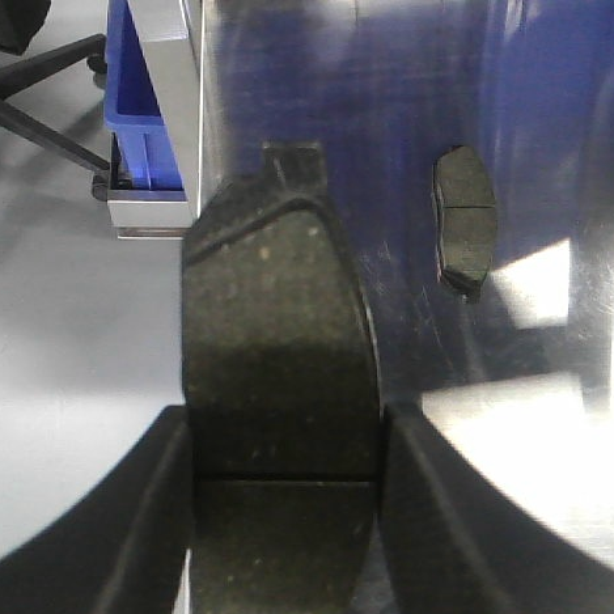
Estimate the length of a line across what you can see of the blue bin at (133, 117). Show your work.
True span ≈ 21.4 cm
Endpoints: (107, 33), (155, 188)
Span in pixels = √((155 - 107)² + (188 - 33)²) = 162 px
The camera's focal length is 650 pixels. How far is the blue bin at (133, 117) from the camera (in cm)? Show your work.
Distance from the camera = focal length × true span / span in pixels = 650 × 21.4 / 162 = 85.9 cm
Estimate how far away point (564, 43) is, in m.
0.488
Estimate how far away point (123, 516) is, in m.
0.080
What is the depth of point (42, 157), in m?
1.409
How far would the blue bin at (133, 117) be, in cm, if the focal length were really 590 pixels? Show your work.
Distance from the camera = focal length × true span / span in pixels = 590 × 21.4 / 162 = 77.9 cm
